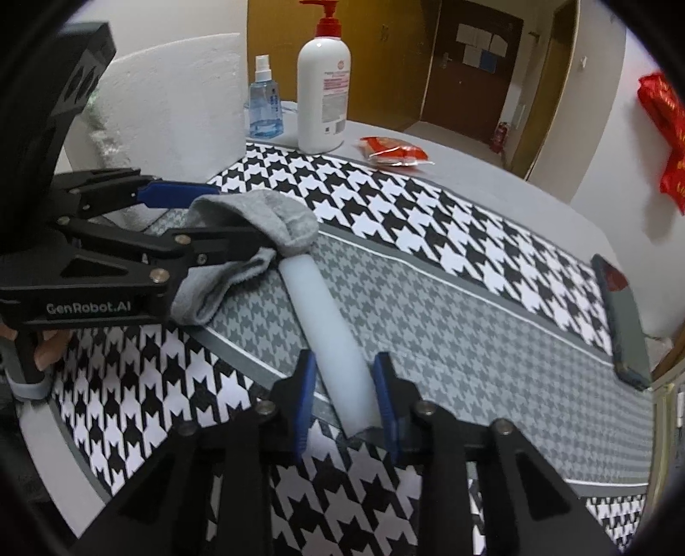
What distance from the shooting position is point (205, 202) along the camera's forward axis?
141 millimetres

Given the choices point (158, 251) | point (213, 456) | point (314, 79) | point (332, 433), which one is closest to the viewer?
point (213, 456)

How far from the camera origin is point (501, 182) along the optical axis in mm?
291

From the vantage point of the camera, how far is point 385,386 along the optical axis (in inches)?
3.59

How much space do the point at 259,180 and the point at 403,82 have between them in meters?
2.580

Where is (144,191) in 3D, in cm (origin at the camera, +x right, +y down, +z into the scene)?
(-12.4, -6.2, 12.0)

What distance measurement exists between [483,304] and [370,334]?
0.276ft

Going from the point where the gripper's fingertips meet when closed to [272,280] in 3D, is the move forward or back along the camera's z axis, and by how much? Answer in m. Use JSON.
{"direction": "forward", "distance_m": 0.033}

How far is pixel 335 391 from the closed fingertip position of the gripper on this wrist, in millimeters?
19

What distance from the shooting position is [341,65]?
0.683ft

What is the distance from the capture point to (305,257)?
0.163 m

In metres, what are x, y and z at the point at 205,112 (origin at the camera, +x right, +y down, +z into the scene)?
(-0.134, -0.174, 0.185)

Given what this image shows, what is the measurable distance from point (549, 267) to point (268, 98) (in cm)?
39.2

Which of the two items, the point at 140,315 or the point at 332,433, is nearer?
the point at 140,315

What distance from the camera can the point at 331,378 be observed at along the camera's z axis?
0.378 feet

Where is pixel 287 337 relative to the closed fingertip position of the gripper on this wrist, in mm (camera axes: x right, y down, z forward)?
(-31, -11, 10)

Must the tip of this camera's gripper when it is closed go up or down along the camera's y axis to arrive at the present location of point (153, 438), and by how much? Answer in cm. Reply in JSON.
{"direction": "down", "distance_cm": 4.0}

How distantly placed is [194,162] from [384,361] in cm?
25.0

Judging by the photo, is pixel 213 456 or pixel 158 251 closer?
pixel 213 456

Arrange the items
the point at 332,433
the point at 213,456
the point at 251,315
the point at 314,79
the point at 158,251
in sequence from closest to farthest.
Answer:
the point at 213,456 < the point at 158,251 < the point at 332,433 < the point at 251,315 < the point at 314,79

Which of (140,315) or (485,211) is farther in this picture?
(485,211)

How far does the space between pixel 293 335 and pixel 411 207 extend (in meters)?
0.158

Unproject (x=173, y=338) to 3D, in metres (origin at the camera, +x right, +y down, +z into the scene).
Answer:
(-0.101, 0.028, 0.131)

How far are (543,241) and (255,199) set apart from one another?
0.280 meters

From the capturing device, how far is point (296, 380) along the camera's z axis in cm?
9.2

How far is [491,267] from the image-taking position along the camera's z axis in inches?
7.27

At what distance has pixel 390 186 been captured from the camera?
0.243 meters
